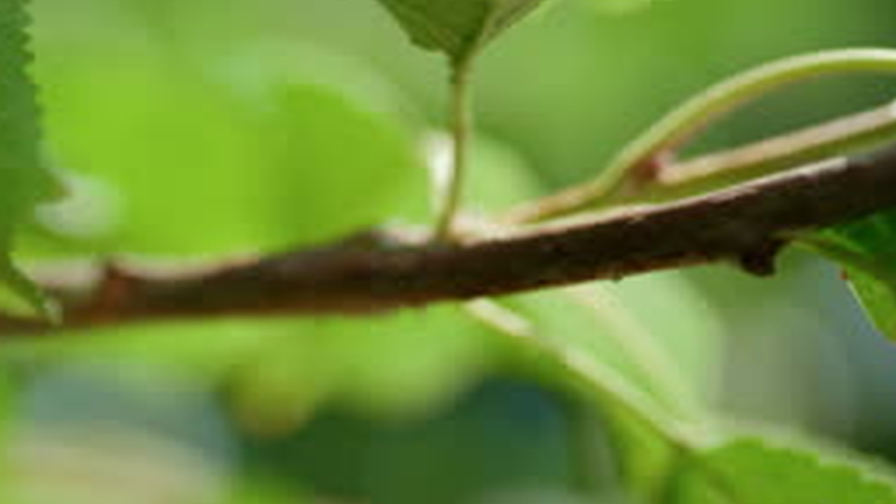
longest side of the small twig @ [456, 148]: 1.8 cm.
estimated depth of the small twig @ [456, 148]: 30.1 cm.
